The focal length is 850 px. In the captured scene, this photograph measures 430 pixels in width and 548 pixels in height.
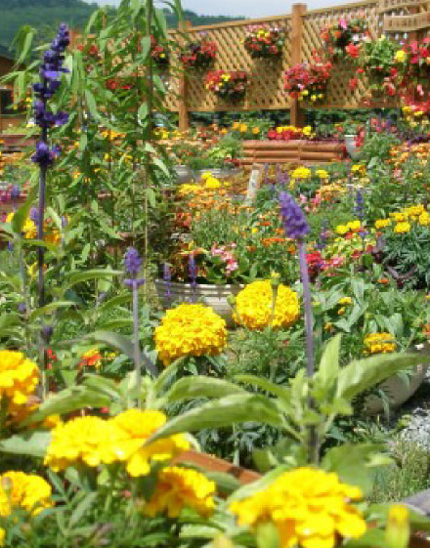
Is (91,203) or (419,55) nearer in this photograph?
(91,203)

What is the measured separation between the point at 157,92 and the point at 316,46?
318 inches

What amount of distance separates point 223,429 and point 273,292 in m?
0.46

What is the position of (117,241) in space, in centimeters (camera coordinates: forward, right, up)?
(491, -56, 19)

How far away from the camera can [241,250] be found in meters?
4.65

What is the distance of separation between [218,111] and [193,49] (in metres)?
1.26

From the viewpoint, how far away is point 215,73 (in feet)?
42.6

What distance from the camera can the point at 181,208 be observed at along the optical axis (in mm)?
5228

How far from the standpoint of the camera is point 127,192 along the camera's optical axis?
4.49m

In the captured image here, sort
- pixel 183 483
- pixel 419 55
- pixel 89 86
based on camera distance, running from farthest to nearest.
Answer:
pixel 419 55
pixel 89 86
pixel 183 483

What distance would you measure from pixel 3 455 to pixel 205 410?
39 centimetres

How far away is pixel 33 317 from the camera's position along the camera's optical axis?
1.74m

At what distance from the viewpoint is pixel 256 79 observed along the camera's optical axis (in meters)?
12.9

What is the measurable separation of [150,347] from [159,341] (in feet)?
1.82

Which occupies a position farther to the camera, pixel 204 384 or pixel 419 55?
pixel 419 55

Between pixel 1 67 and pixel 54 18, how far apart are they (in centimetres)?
2282

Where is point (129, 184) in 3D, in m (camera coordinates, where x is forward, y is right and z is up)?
(4.31, -0.44, 0.46)

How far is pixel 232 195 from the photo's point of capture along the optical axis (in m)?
7.02

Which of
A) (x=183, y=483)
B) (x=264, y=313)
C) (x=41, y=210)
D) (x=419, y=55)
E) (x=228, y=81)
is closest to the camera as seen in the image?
(x=183, y=483)

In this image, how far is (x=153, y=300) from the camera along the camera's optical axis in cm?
498

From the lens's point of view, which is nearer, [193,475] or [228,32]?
[193,475]

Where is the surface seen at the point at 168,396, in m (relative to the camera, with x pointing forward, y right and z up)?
(1.21, -0.07, -0.17)

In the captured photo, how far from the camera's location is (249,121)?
482 inches
